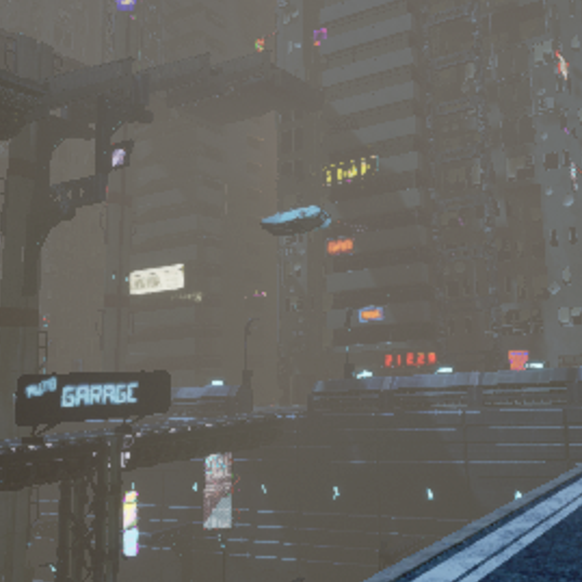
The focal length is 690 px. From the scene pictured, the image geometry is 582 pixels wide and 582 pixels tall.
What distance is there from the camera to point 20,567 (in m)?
44.3

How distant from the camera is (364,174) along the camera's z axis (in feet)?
185

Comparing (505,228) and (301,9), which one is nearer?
(505,228)

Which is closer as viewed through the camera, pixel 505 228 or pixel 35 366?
pixel 35 366

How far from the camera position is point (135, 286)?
245 ft

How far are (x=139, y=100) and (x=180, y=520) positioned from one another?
28.8 m

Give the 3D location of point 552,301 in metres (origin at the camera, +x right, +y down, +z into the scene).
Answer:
(19.41, 0.81, 48.87)

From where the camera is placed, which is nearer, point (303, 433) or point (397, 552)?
point (397, 552)

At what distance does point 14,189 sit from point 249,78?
21611mm

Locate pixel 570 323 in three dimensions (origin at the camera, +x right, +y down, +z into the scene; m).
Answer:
(20.40, 2.40, 48.02)

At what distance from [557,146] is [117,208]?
3823 cm

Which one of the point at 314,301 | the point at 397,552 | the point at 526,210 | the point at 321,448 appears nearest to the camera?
the point at 397,552

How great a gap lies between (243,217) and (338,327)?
23.7m

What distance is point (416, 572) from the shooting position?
24.6 feet

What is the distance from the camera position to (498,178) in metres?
52.3

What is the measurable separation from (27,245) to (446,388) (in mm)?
26515

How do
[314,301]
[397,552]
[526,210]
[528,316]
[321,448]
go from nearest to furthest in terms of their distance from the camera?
1. [397,552]
2. [321,448]
3. [528,316]
4. [526,210]
5. [314,301]

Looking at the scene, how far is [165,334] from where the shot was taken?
243 ft

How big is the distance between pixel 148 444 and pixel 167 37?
2012 inches

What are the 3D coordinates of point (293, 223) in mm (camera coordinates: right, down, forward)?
(350, -4236, 43434)

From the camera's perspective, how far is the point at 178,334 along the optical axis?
7282 cm

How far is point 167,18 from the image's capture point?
77.4 m

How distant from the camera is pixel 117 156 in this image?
42799mm
